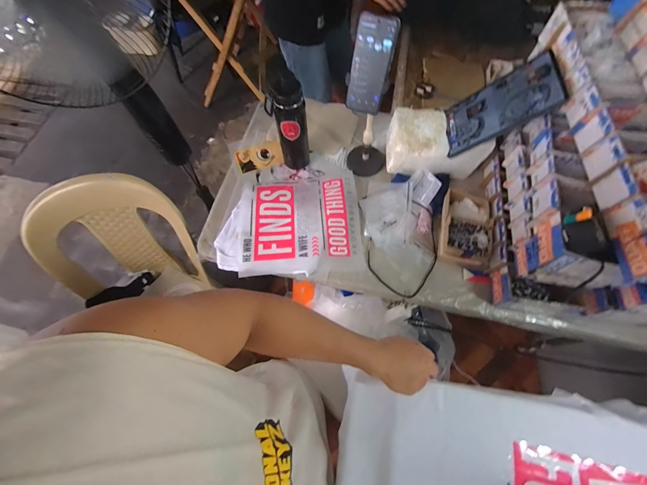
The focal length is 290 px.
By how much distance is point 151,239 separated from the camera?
0.987 m

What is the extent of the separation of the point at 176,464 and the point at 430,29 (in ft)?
5.326

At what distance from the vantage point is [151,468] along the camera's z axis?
6.13 inches

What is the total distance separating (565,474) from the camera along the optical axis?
1.455 ft

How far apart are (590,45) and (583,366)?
1.006 m

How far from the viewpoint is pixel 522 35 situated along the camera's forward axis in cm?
114.2

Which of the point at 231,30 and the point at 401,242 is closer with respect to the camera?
the point at 401,242

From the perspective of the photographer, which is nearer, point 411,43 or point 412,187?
point 412,187

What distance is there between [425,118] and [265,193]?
0.487 m

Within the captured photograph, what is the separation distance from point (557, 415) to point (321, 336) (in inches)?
17.21

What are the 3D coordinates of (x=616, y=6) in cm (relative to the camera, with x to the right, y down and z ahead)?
(62.8, -50.7, 62.1)

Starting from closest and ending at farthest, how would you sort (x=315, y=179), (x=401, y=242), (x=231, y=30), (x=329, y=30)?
(x=401, y=242), (x=315, y=179), (x=329, y=30), (x=231, y=30)

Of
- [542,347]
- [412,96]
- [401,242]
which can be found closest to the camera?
[401,242]

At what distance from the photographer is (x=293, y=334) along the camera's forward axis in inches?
15.45

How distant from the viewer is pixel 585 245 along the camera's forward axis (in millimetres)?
465

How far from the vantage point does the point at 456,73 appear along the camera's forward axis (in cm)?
107.9

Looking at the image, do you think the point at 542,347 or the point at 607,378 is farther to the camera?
the point at 542,347

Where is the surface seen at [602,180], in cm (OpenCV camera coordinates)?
(50.3, -11.2, 52.1)

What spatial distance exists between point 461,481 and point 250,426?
1.315 feet

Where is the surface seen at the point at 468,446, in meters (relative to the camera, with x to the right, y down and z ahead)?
(0.229, 0.322, 0.457)

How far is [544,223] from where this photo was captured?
1.787 feet

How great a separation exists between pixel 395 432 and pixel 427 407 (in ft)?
0.216

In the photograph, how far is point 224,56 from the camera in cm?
180.8
